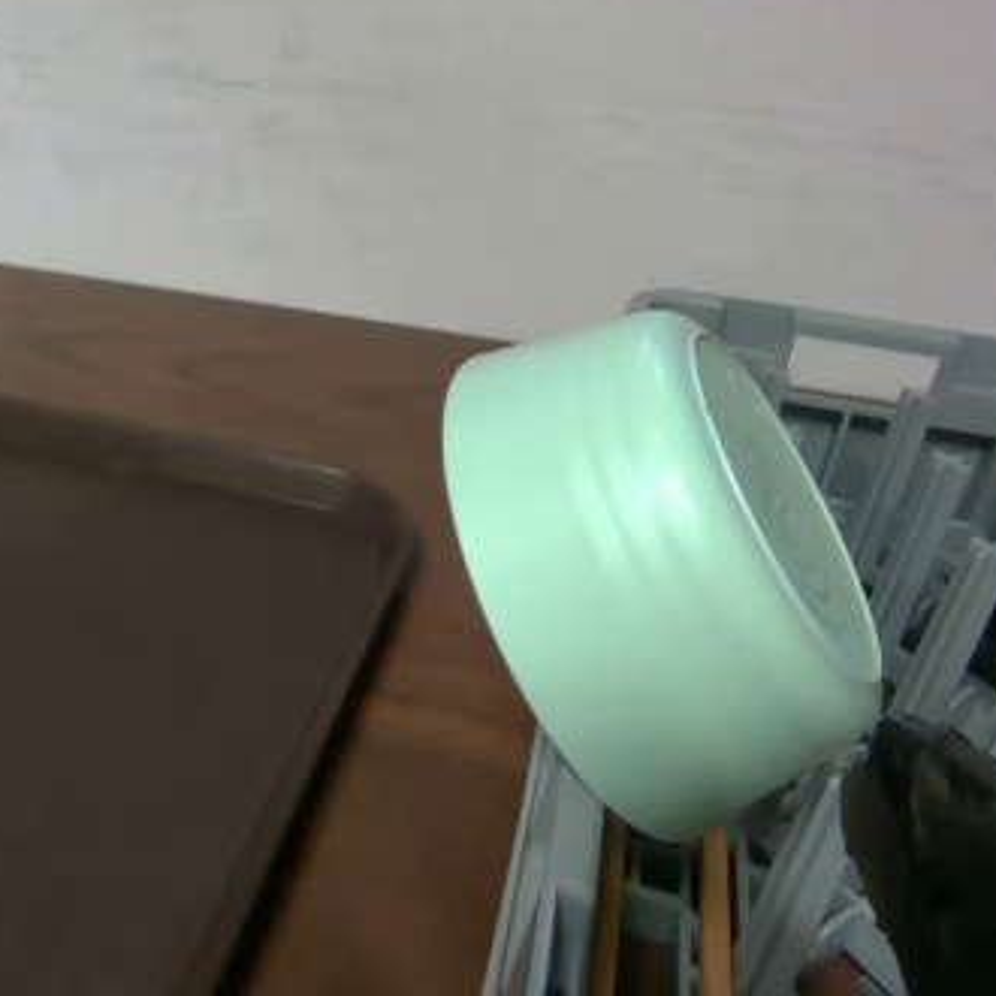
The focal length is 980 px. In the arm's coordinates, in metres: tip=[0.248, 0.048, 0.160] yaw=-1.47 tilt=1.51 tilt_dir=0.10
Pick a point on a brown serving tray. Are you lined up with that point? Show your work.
Brown serving tray: at (73, 593)
Where the gripper would land if it went straight down: below the picture
Error right in the picture ~ -0.106 m
Error up in the picture ~ 0.239 m
Picture right, in the arm's axes = (cos(yaw), sin(yaw)) = (cos(-1.47), sin(-1.47)) = (0.101, -0.995)
Picture up, in the arm's axes = (-sin(yaw), cos(yaw)) = (0.995, 0.101)
Move = error right * picture right + error up * picture up = -0.106 * (0.101, -0.995) + 0.239 * (0.995, 0.101) = (0.227, 0.130) m
Target = tip + move = (0.248, 0.048) + (0.227, 0.130) = (0.475, 0.178) m
Distance to move = sqrt(0.227**2 + 0.130**2) = 0.262 m
Lined up (within 0.02 m)? 0.262 >= 0.02, so no
